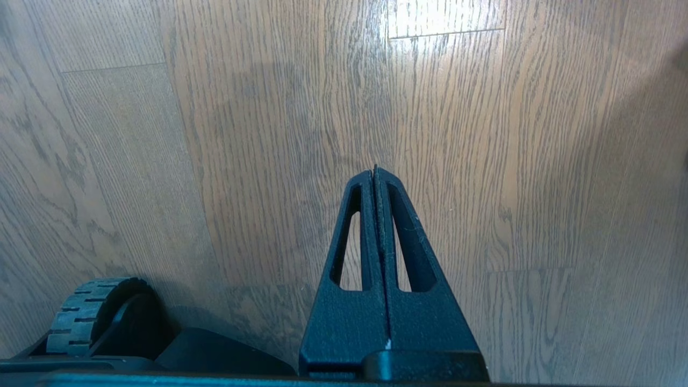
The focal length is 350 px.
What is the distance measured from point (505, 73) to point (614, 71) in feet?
0.414

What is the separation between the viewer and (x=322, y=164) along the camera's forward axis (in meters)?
0.427

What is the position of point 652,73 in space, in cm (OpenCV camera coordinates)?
(36.0, -13.6, 38.7)

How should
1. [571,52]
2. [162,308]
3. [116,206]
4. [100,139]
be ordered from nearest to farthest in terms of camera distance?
[571,52], [100,139], [116,206], [162,308]

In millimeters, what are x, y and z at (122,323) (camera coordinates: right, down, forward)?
(-266, 160, 418)

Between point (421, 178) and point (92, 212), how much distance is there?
43.6 centimetres

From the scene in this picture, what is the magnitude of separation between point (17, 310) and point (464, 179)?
68.2 cm

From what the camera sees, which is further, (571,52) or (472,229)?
(472,229)

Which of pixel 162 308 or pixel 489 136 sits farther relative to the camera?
pixel 162 308

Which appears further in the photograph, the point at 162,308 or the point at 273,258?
the point at 162,308

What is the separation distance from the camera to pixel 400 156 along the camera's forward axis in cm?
42.3

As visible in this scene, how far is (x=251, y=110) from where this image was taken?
15.95 inches

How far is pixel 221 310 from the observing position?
0.510 m

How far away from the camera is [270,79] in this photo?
392 mm

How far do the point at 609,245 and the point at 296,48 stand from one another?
0.483 meters

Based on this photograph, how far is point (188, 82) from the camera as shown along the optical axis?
0.395 metres

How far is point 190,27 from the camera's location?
374 mm

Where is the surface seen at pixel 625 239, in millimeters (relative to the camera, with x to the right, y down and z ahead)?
(387, 65, 456)

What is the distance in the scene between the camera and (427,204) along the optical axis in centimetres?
44.6

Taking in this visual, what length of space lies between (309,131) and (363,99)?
74 mm

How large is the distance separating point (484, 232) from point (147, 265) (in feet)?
1.540

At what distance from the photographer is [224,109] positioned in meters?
0.405

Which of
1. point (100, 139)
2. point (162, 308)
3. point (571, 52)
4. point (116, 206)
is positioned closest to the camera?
point (571, 52)
